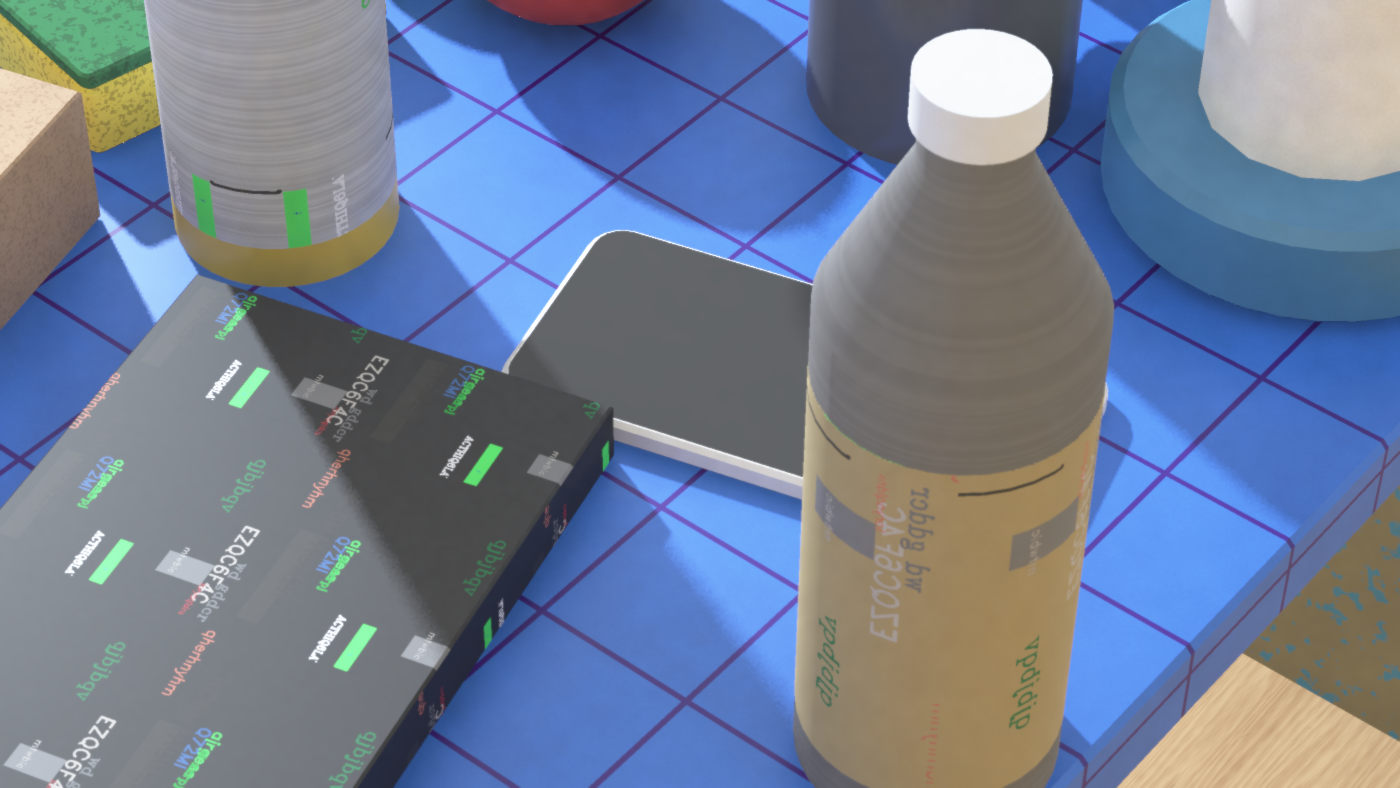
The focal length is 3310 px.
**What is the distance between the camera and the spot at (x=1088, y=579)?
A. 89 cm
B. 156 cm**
A.

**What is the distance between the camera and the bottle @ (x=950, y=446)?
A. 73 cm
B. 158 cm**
A.

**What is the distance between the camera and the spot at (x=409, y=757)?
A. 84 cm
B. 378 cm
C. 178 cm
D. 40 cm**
A.

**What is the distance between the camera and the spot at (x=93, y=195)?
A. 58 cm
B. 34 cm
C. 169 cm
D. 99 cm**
D.

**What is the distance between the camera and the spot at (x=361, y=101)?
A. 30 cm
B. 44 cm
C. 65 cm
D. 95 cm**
D.

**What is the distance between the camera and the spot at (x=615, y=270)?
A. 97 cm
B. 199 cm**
A.

